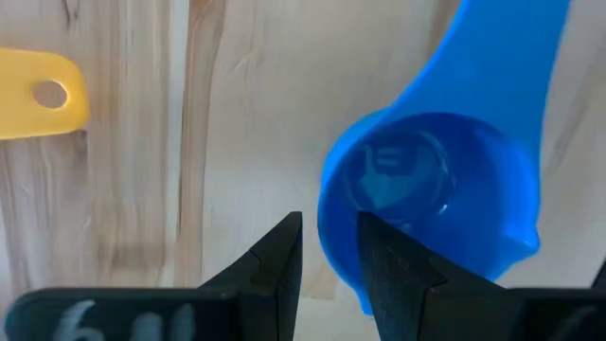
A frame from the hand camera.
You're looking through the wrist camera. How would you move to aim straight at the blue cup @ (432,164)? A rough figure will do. 5 cm right, then 1 cm up.
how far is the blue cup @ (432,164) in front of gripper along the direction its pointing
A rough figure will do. 4 cm.
